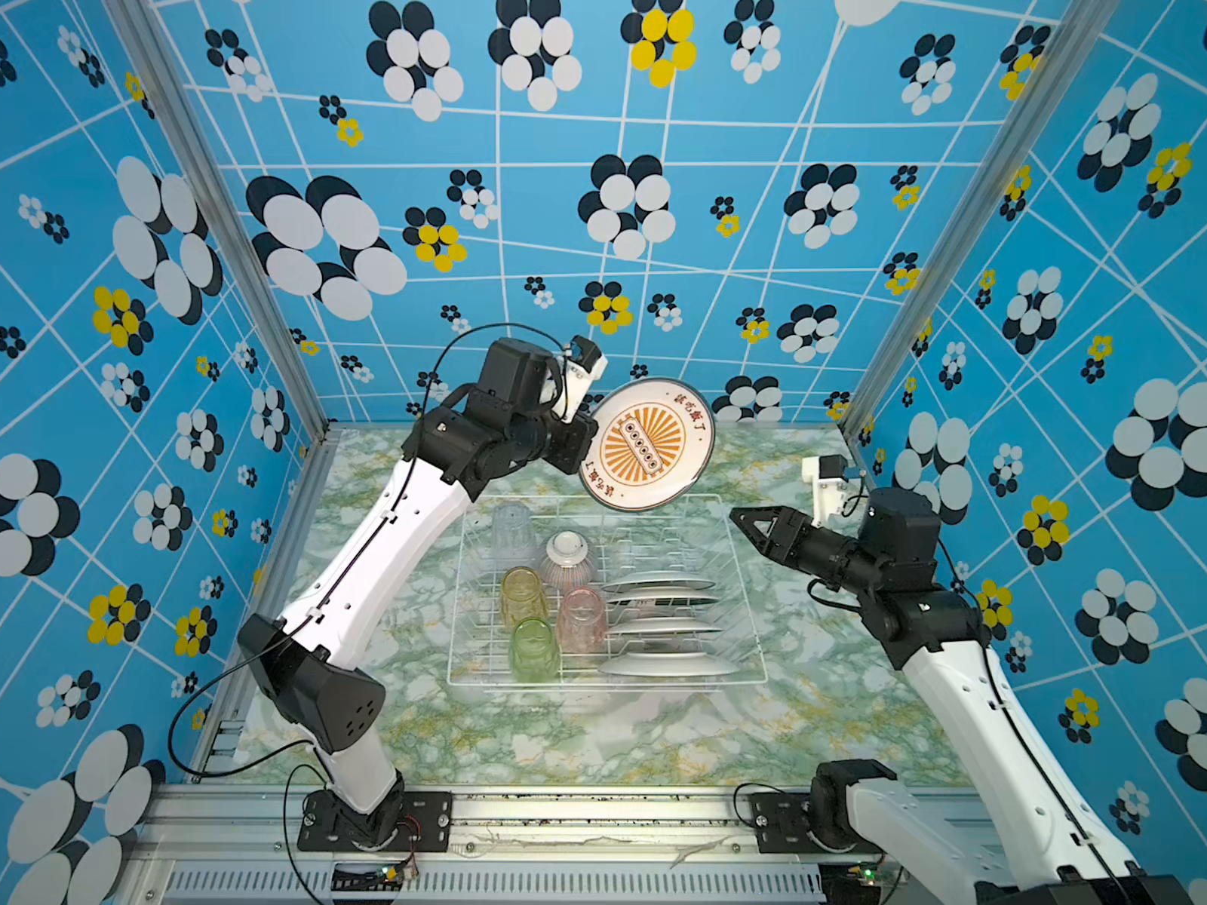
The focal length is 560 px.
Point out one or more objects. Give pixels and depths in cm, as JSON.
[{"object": "yellow drinking glass", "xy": [521, 590], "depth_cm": 93.6}]
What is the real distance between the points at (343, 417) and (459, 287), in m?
0.437
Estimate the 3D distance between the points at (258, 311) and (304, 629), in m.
0.783
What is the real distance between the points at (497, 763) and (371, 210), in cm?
88.3
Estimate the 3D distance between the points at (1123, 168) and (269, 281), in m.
1.242
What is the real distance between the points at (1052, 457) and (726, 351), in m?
0.545
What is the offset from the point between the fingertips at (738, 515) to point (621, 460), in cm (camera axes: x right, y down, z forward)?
-15.3, -7.4, 2.4
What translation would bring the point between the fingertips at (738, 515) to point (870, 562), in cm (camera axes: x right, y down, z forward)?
9.4, 4.0, -14.2
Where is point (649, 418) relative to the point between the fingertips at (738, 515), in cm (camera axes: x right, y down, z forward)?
-12.0, -13.0, 0.2
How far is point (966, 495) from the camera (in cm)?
92.1
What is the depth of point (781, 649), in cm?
90.3
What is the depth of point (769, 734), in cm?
82.4
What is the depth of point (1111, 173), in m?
0.685
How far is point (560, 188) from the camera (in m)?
0.888
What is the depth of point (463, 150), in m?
0.843
